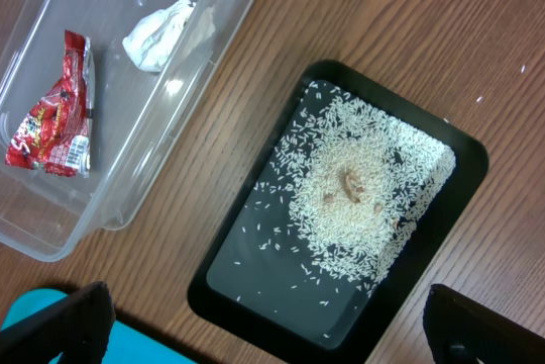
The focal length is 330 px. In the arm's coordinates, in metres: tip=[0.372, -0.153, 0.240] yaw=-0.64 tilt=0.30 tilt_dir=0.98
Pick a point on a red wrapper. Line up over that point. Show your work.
Red wrapper: pixel (48, 148)
Going straight down, the gripper lands at: (271, 183)
Gap right in the image ≈ -0.210 m
Gap up in the image ≈ 0.037 m
Image right, in the arm's axes = (cos(yaw), sin(yaw)) = (cos(-0.64), sin(-0.64)) = (0.802, -0.597)
Image up, in the arm's axes = (-sin(yaw), cos(yaw)) = (0.597, 0.802)
Move = gap right × image right + gap up × image up = -0.210 × (0.802, -0.597) + 0.037 × (0.597, 0.802) = (-0.146, 0.155) m
Goal = tip + move = (0.372, -0.153) + (-0.146, 0.155) = (0.226, 0.002) m
Distance to move = √((-0.146)² + 0.155²) = 0.213 m
Lined up before moving (within 0.02 m)? 0.213 ≥ 0.02, so no
